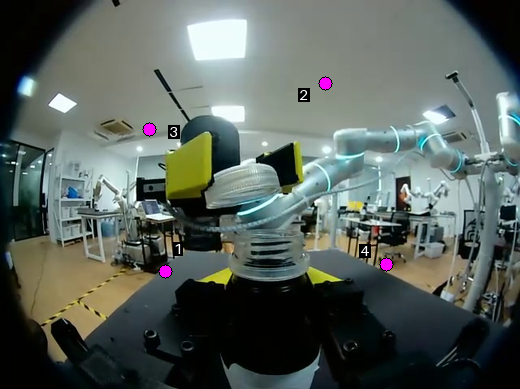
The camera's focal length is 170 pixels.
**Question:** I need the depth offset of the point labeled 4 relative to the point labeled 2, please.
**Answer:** about 69 cm

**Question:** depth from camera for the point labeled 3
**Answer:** about 262 cm

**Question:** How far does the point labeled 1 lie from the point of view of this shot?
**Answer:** about 42 cm

